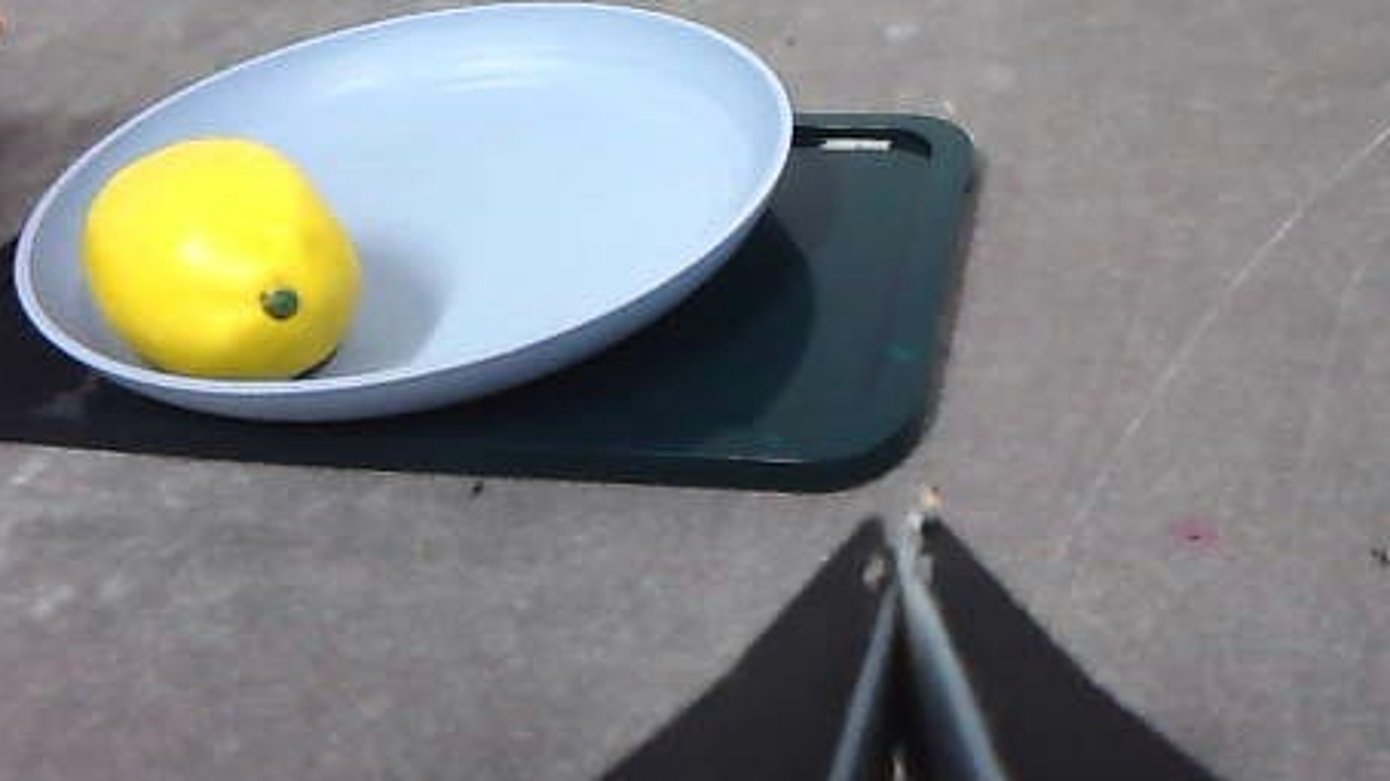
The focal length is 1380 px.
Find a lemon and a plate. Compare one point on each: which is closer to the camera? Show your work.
Lemon: pixel (218, 258), depth ≈ 30.1 cm
Plate: pixel (540, 169), depth ≈ 40.8 cm
Depths: 30.1 < 40.8
Closer: lemon
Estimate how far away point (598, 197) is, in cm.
39.4
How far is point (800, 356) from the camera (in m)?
0.337
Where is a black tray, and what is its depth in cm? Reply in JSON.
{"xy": [785, 381], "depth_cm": 32.9}
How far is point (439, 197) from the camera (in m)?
0.400
